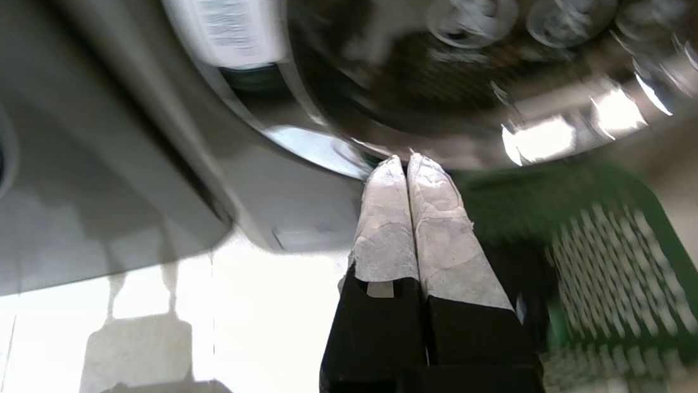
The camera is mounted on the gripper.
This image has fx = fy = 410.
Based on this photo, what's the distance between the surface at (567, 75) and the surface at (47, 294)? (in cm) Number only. 87.0
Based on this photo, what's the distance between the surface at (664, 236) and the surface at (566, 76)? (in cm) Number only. 27.6
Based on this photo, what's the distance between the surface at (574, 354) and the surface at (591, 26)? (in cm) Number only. 55.7
